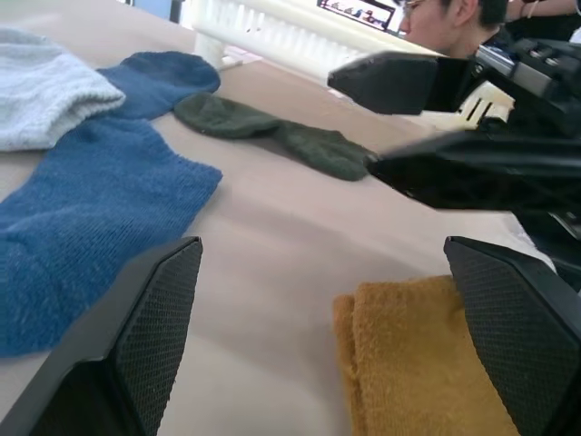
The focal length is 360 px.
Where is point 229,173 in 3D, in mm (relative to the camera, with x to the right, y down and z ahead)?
(-42, -31, 242)

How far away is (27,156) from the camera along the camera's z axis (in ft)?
0.60

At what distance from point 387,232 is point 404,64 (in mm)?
112

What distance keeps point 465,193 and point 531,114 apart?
0.06m

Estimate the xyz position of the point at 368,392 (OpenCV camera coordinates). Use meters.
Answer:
(0.027, 0.061, 0.126)

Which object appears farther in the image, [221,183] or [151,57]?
[151,57]

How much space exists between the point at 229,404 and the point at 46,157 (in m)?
0.15

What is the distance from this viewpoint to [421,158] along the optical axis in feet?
0.34

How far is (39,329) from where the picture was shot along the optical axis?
107 mm

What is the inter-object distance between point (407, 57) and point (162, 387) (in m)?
0.17

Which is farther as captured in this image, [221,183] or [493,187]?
[221,183]

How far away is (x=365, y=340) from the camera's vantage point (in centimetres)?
14.1

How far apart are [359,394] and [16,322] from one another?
0.11m

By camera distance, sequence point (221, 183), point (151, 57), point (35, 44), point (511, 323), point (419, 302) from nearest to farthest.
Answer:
point (511, 323) < point (419, 302) < point (221, 183) < point (35, 44) < point (151, 57)

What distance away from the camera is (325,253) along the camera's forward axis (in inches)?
7.87

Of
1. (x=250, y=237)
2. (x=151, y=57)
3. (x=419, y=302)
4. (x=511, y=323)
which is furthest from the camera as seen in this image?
(x=151, y=57)

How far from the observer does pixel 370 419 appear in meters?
0.12

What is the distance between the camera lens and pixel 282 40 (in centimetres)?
30.0

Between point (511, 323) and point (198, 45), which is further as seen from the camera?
point (198, 45)

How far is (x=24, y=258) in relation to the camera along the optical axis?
0.347ft

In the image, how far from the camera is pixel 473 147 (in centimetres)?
10.2

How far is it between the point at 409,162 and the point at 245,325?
3.46 inches

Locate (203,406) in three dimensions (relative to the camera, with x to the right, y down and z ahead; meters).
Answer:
(-0.028, 0.059, 0.112)
